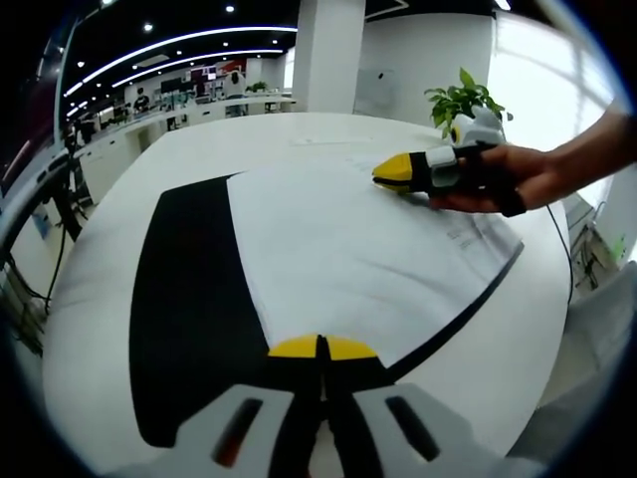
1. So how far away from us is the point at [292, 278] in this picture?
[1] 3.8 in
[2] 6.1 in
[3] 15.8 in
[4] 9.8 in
2
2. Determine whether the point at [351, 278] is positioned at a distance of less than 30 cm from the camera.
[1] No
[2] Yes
2
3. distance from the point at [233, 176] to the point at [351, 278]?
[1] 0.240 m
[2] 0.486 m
1
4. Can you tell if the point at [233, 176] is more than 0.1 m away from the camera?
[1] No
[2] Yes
2
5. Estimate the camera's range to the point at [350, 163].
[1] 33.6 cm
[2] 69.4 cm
1
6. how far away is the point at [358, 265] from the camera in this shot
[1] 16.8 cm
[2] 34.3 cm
1
